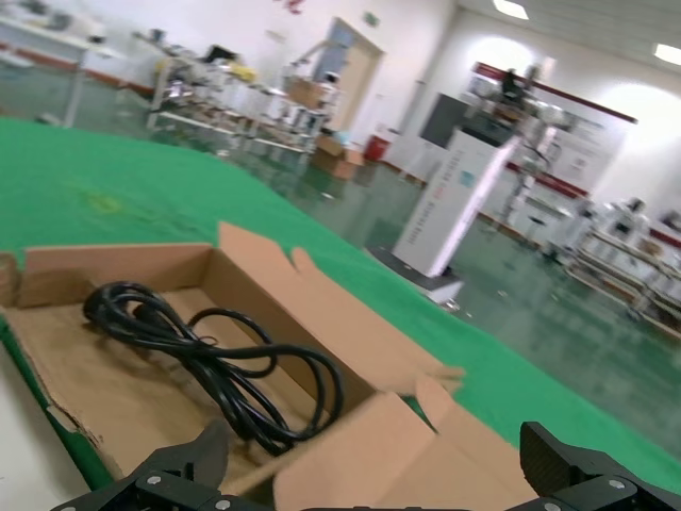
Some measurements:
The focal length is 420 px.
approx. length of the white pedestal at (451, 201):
0.84m
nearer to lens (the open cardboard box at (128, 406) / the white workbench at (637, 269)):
the open cardboard box
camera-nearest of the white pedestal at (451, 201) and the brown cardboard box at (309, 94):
the white pedestal
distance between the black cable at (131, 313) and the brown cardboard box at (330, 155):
5.35m
